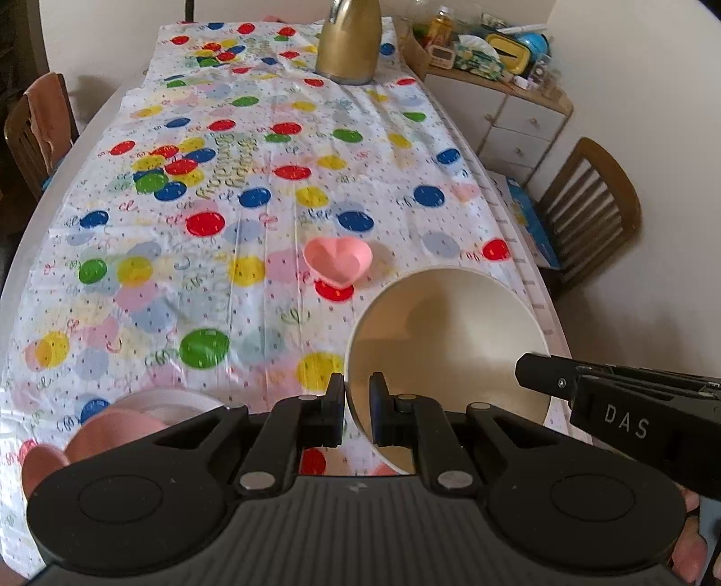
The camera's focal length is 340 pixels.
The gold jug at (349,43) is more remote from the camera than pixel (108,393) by 29.8 cm.
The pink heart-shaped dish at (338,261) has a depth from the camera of 38.5 cm.
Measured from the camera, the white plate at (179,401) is 24.9 cm away.
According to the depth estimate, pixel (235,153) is 45.8 cm from the camera.
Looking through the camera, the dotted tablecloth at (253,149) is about 46.6 cm away.
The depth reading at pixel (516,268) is 42.5 cm.
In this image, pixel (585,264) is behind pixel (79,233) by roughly 49.9 cm.
